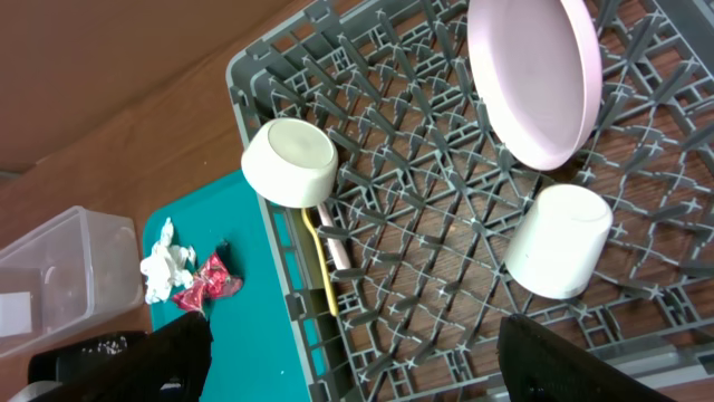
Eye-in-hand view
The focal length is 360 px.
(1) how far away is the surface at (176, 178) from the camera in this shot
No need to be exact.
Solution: about 64 cm
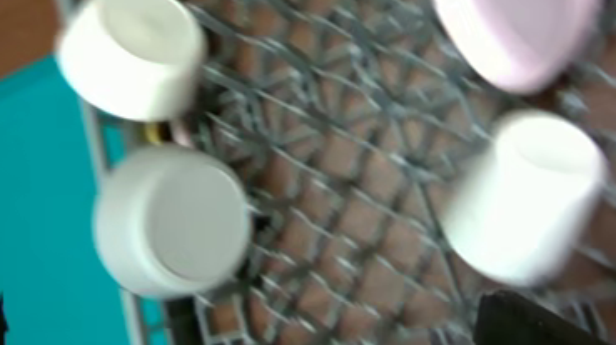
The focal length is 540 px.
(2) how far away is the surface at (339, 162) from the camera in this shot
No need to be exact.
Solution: about 44 cm
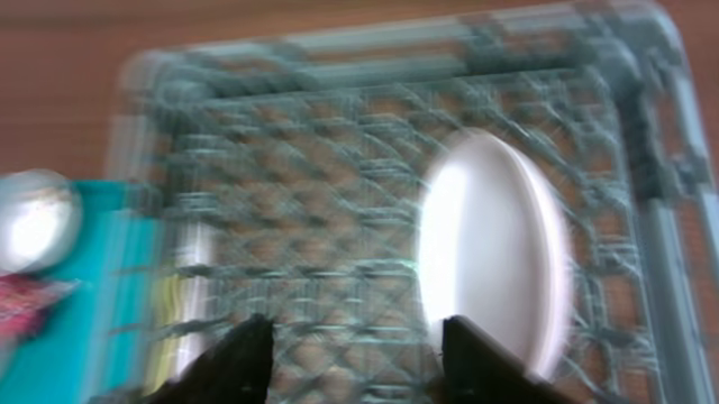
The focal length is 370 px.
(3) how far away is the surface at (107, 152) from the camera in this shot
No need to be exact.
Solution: about 48 cm
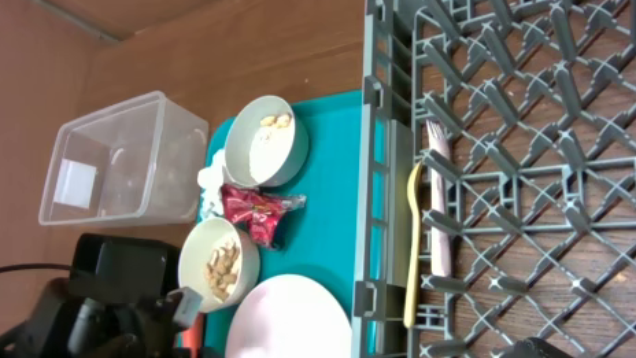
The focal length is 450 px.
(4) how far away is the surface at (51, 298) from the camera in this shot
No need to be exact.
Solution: about 35 cm
